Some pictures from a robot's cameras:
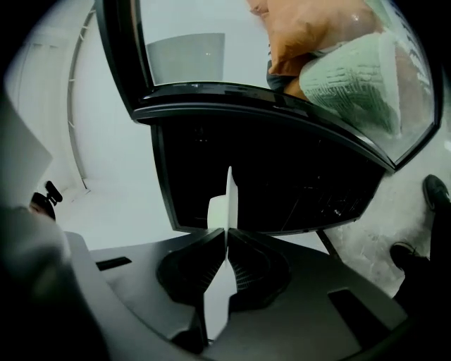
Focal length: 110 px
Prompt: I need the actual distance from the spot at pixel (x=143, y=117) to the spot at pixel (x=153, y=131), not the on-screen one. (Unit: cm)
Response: 7.7

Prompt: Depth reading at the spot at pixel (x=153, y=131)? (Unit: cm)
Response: 19.5

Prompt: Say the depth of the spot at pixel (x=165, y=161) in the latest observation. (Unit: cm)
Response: 23.0

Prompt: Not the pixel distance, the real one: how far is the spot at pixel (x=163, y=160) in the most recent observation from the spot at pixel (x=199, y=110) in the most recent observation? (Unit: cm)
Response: 15.6

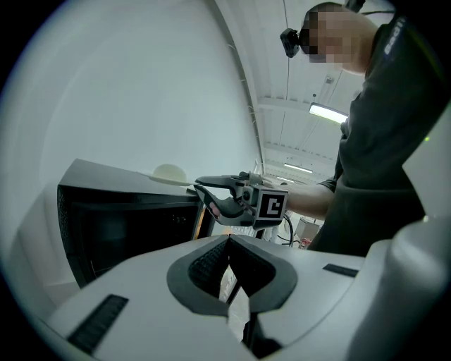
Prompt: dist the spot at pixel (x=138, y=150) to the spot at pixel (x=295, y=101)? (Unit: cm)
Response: 235.9

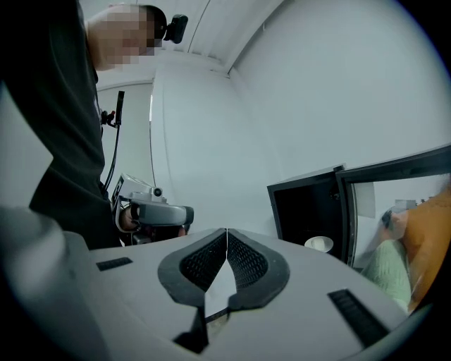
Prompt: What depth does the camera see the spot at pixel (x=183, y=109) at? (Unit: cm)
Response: 80.6

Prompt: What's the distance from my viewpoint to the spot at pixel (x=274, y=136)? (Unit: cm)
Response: 98.7

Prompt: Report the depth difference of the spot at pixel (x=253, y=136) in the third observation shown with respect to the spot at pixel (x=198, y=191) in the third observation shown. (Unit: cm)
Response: 39.5

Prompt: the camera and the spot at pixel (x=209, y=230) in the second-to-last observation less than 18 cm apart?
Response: no

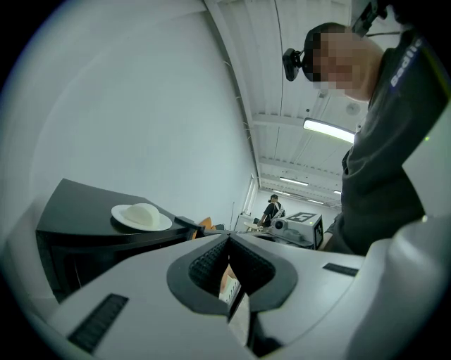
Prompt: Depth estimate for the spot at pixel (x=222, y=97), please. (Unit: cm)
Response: 119.6

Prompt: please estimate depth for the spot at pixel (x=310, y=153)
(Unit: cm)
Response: 238.4

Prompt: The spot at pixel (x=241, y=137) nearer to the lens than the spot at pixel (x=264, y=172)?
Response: yes

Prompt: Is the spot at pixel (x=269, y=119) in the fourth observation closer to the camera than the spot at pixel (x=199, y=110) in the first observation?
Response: no

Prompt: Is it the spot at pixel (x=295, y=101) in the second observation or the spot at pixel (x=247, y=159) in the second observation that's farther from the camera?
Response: spot at pixel (x=247, y=159) in the second observation

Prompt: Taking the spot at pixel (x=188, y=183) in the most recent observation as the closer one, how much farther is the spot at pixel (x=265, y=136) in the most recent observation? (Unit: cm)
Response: 147.7

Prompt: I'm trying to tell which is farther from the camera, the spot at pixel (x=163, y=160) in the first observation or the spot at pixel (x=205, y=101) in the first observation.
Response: spot at pixel (x=163, y=160) in the first observation

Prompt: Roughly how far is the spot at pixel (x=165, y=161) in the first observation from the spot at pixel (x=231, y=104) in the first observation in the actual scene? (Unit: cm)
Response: 19.1

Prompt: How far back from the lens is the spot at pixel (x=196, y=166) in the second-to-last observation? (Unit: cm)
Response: 75.0

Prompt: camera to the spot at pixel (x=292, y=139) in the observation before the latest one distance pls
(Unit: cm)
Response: 84.0

